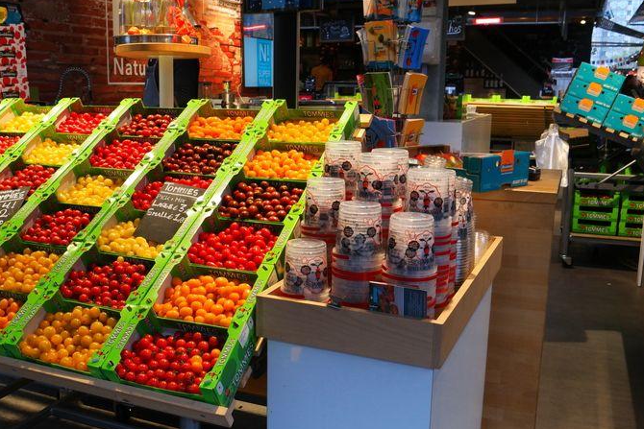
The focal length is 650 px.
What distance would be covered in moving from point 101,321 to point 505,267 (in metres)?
1.73

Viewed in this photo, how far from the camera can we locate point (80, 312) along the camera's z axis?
7.18ft

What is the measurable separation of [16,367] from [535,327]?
2.10 m

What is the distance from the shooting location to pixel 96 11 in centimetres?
745

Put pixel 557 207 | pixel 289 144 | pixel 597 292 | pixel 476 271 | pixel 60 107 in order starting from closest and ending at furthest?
pixel 476 271 < pixel 289 144 < pixel 60 107 < pixel 597 292 < pixel 557 207

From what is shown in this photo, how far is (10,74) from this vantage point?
481cm

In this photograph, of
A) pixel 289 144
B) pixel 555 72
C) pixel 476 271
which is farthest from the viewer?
pixel 555 72

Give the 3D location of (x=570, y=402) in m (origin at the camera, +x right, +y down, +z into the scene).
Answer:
(1.31, 1.00, 3.60)

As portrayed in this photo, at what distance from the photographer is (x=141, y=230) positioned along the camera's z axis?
2448 mm

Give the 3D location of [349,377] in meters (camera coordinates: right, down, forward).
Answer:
(0.07, 0.44, 1.75)

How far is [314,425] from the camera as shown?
1810mm

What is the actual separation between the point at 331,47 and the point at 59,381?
56.5 ft

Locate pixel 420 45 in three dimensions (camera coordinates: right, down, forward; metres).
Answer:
(0.49, -0.84, 3.31)

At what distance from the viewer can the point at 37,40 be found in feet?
21.8

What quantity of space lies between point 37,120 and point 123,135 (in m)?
0.61

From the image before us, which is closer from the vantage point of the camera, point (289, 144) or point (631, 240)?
point (289, 144)

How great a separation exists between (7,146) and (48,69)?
13.5ft

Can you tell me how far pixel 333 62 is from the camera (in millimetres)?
18478

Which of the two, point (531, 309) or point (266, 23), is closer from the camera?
point (531, 309)

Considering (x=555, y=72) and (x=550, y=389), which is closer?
(x=550, y=389)

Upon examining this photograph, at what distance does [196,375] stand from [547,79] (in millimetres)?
18751

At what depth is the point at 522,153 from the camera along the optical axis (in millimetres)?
3064

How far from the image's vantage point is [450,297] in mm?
1857
